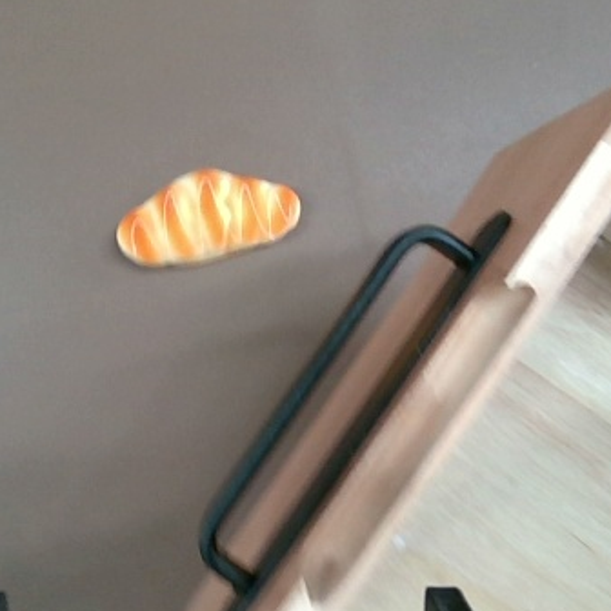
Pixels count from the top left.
<question>What is the maximum extent of the small orange bread roll at (213, 213)? Round it.</question>
<answer>The estimated length of the small orange bread roll at (213, 213) is 0.13 metres.</answer>
<question>Measure the width of the small orange bread roll at (213, 213) from the image. Round it.</question>
<answer>A grasp on the small orange bread roll at (213, 213) requires a jaw opening of about 0.06 metres.</answer>
